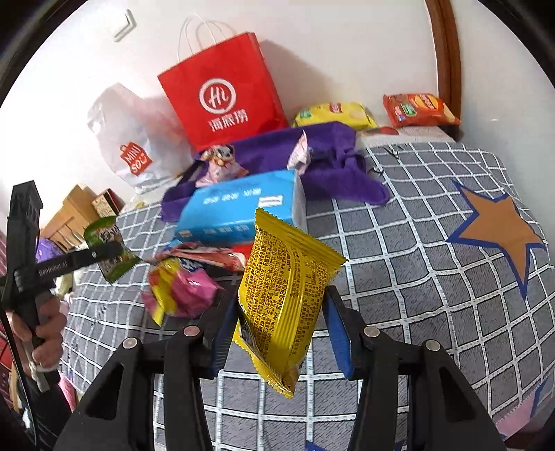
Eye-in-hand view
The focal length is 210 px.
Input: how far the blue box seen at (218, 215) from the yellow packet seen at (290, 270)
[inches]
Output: roughly 6.6 inches
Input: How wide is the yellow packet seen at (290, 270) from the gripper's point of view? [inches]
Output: My estimate is 1.5 inches.
